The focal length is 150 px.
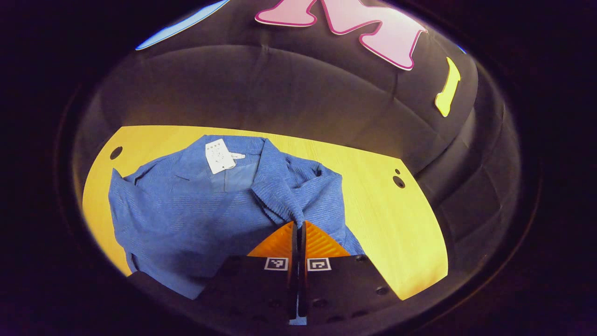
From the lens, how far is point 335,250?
9.1 centimetres

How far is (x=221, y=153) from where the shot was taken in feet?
0.918

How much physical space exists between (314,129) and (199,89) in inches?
12.20

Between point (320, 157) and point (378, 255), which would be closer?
point (378, 255)

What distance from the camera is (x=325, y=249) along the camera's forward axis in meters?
0.093

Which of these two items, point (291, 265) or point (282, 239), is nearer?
point (291, 265)

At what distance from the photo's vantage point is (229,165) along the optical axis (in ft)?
0.886

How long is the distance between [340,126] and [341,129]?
0.046ft

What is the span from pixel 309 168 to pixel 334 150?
130 millimetres

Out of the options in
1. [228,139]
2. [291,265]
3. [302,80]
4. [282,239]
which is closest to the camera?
[291,265]

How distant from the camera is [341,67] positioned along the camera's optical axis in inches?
8.92

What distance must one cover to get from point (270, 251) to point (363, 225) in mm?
214

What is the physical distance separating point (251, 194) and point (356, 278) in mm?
210

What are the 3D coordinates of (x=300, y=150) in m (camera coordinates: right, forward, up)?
(0.006, 0.360, 0.059)

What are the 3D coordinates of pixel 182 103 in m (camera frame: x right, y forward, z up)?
(-0.285, 0.247, 0.189)

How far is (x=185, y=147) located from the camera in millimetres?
265

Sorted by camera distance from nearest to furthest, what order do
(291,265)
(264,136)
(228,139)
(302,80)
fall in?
(291,265), (302,80), (228,139), (264,136)

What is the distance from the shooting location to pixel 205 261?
5.15 inches

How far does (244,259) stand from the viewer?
74mm

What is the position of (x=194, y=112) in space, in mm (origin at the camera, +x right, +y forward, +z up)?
(-258, 278, 167)

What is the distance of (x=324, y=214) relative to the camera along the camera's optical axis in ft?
0.655

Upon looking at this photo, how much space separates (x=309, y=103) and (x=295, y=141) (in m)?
0.117
